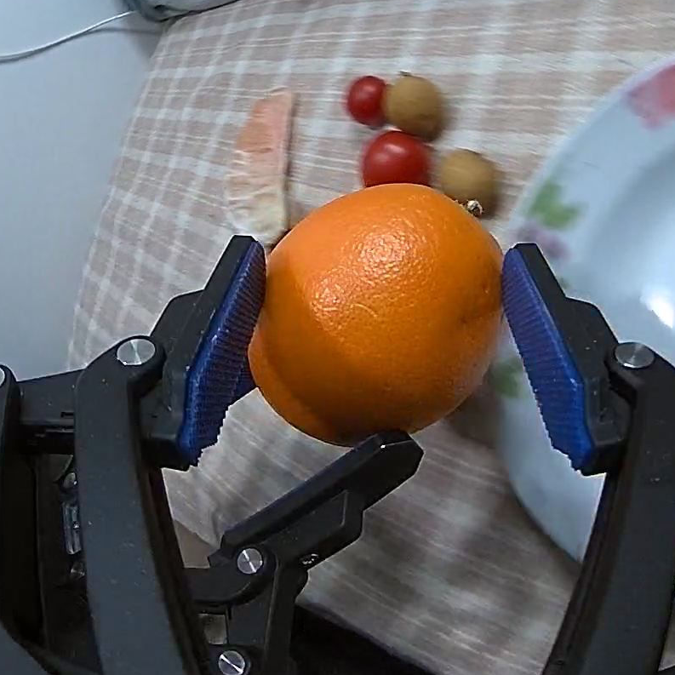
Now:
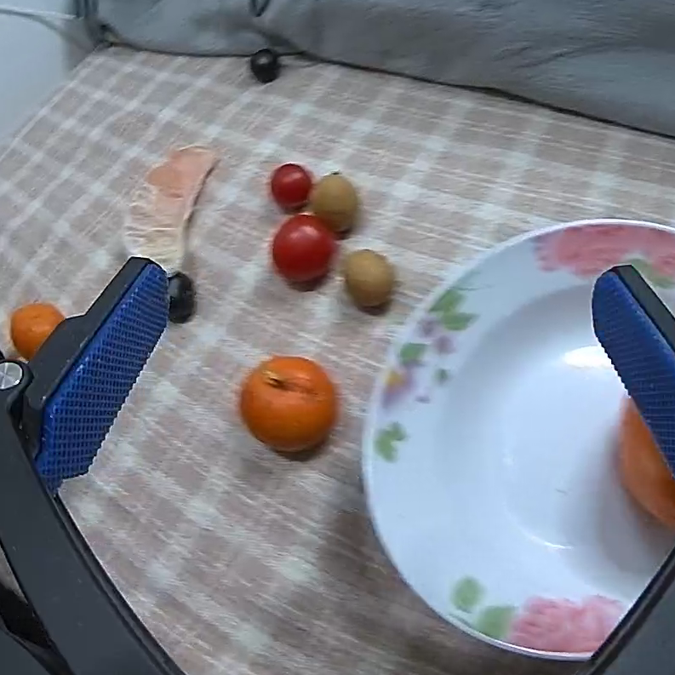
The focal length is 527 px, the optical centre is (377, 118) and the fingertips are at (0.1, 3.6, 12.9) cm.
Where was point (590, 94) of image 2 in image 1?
out of view
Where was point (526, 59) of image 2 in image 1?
out of view
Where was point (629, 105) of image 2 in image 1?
out of view
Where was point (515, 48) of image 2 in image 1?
out of view
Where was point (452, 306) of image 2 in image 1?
[553, 202]
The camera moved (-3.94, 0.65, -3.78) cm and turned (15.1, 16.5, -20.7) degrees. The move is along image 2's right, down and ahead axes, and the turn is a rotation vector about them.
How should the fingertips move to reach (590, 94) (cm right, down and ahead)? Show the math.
In image 1: out of view, so can't triangulate
Depth ≈ 28.5 cm
Right of the camera ≈ 12.3 cm
Down from the camera ≈ -1.3 cm
From the fingertips = (right, down, depth) − fingertips = (12.3, -1.3, 28.5) − (0.1, 3.6, 12.9) = (12.2, -4.9, 15.6) cm
Would the fingertips close on that exact spot? no
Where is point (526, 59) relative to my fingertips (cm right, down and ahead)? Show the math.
In image 1: out of view, so can't triangulate
Depth ≈ 29.5 cm
Right of the camera ≈ 8.7 cm
Down from the camera ≈ -3.4 cm
From the fingertips = (right, down, depth) − fingertips = (8.7, -3.4, 29.5) − (0.1, 3.6, 12.9) = (8.6, -7.0, 16.6) cm
Would the fingertips close on that exact spot? no
